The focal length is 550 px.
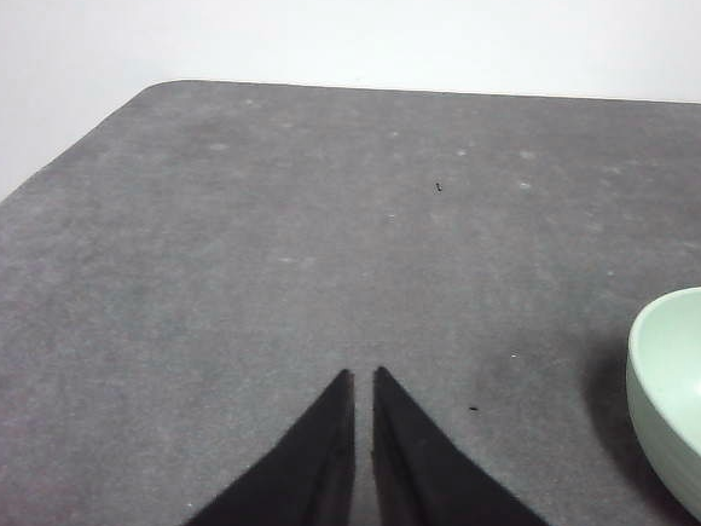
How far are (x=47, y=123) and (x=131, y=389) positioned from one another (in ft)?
1.958

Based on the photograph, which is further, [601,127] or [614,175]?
[601,127]

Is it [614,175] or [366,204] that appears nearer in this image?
[366,204]

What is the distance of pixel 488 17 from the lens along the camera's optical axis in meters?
0.647

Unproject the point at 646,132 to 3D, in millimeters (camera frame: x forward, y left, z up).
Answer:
(593, -323, 143)

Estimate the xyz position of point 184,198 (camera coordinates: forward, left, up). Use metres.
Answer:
(0.442, 0.133, 0.051)

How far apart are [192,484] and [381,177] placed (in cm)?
31.7

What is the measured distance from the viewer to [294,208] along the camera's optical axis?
0.433m

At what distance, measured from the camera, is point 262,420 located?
261mm

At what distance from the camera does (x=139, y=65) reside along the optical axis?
0.691 metres

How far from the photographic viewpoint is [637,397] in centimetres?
22.2

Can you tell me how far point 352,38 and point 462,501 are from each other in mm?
666

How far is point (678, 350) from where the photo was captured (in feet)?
0.879

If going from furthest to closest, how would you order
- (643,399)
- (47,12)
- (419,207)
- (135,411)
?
(47,12) > (419,207) > (135,411) > (643,399)

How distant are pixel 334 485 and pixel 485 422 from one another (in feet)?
0.611

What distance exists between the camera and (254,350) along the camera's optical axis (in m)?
0.300

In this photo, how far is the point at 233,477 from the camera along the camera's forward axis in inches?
9.30

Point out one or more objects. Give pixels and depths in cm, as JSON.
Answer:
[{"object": "green bowl", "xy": [694, 398], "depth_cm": 27.1}, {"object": "table", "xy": [151, 90], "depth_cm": 67.9}]
